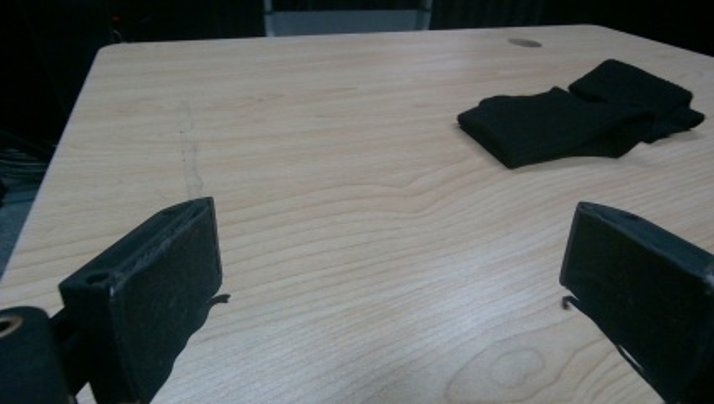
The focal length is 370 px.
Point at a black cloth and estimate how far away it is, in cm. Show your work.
Location: (618, 85)
Endpoints: (594, 68), (685, 128)
Size in pixels = √((685 − 594)² + (128 − 68)²) = 109 px
True size ≈ 9.2 cm
Depth = focal length × true size / size in pixels = 370 × 9.2 / 109 = 31.2 cm
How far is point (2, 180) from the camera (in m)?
1.051
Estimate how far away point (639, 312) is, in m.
0.070
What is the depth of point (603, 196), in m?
0.234
